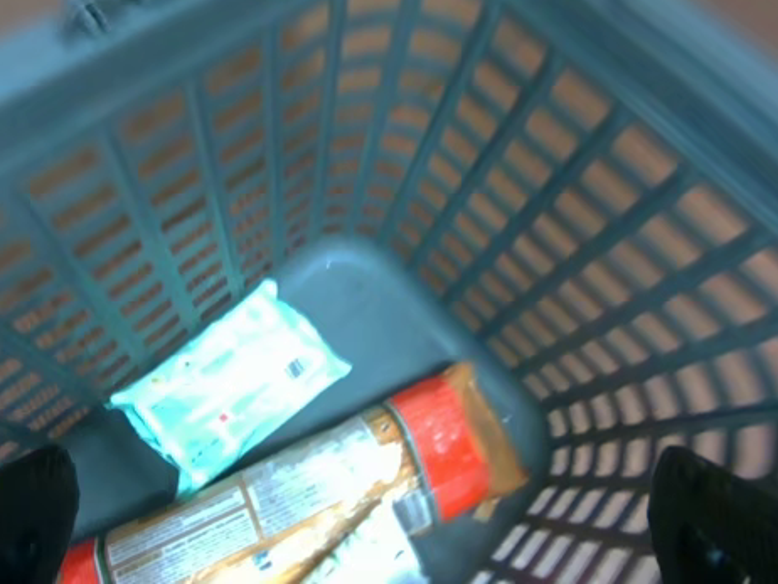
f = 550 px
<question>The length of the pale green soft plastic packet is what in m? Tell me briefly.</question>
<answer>That's around 0.125 m.</answer>
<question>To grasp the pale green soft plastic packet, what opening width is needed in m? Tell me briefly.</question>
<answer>Something like 0.077 m.</answer>
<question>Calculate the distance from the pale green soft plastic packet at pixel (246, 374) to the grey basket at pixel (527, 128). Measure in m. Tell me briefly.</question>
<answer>It's about 0.220 m.</answer>
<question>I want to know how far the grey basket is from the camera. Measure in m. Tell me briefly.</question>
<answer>The grey basket sits about 0.251 m away.</answer>
